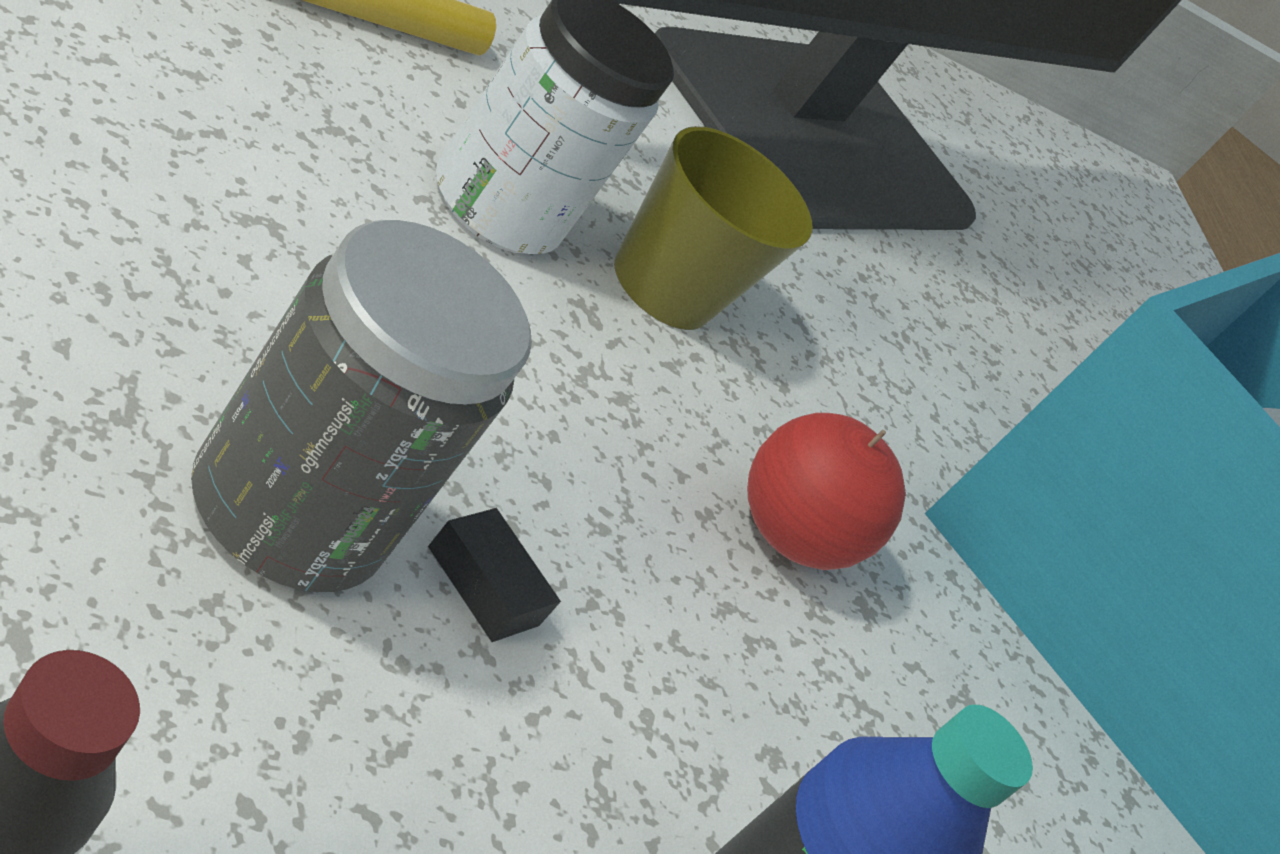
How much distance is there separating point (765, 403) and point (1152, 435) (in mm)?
193

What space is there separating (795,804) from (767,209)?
0.41 meters

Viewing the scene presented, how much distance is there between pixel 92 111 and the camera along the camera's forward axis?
0.77 meters

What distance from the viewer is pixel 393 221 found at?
618 millimetres

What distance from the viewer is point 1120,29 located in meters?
1.25

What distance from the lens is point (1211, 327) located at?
965mm

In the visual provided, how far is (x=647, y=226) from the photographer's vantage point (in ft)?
2.91

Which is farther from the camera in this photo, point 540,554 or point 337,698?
point 540,554

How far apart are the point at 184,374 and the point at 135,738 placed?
17.2cm

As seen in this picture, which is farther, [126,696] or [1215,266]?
[1215,266]

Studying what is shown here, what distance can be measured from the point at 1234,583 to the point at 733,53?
1.624 feet

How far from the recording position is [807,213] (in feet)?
2.98

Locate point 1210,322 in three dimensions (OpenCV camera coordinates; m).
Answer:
(0.306, -0.056, 0.947)

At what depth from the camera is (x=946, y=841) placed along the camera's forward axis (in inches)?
21.98

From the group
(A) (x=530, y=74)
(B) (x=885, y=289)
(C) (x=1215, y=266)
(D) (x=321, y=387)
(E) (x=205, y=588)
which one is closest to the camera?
(D) (x=321, y=387)

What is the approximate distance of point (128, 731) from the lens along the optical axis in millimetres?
440

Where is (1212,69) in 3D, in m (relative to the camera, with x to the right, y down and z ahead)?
(0.462, -0.288, 1.425)
